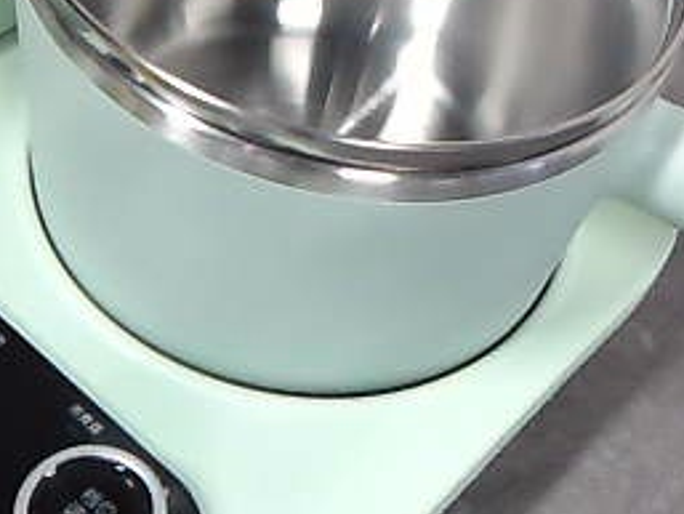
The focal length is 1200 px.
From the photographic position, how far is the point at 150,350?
30.2 centimetres

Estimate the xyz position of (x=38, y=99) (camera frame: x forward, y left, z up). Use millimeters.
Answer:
(280, 70, 36)

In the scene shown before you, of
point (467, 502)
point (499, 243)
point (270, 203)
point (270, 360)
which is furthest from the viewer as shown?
point (467, 502)

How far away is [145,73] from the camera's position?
0.775 ft

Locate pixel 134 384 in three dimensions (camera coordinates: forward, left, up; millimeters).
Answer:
(295, 52, -32)

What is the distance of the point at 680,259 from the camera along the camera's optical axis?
424 mm

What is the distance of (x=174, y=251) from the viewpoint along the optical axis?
26.8 cm

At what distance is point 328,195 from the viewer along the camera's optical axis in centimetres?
23.9

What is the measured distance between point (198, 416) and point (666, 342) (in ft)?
0.591

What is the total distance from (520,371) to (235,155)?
11.7 centimetres

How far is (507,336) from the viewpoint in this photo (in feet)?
1.063

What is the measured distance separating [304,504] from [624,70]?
0.125 meters

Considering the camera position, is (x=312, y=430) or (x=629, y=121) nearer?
(x=629, y=121)

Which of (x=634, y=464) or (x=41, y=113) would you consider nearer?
(x=41, y=113)

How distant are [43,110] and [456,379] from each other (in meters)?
0.123

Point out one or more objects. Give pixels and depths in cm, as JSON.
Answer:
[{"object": "steamer", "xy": [318, 214], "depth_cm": 24.4}]

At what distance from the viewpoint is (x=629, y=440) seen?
37.6 centimetres

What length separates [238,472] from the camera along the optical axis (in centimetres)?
28.5
